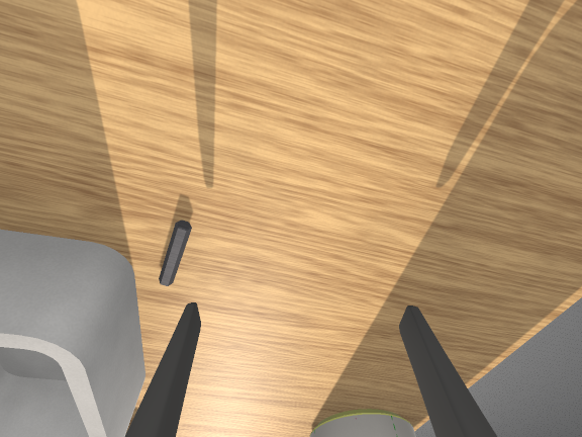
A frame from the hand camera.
fingertip distance (the driver bit @ (175, 252))	53 mm
gripper lateral delta to the tray @ (27, 311)	left by 83 mm
the spot at pixel (481, 5) side relative to gripper (left/right)	right
fingertips → the spot at pixel (178, 63)	89 mm
the spot at pixel (105, 61) separation from fingertips	99 mm
